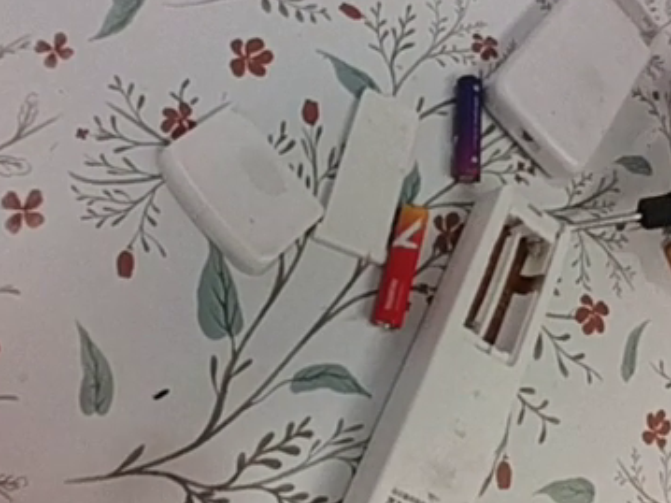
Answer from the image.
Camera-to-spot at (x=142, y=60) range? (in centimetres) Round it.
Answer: 20
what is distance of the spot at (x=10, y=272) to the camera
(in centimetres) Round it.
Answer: 17
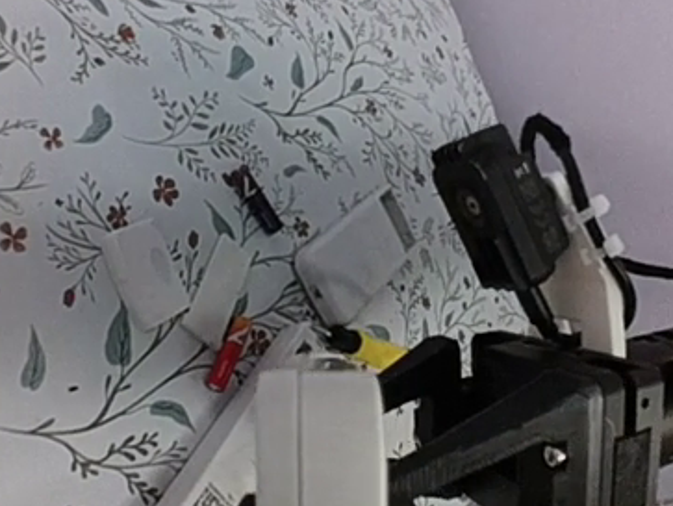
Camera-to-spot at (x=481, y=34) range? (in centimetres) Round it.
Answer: 80
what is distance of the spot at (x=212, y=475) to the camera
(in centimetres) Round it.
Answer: 27
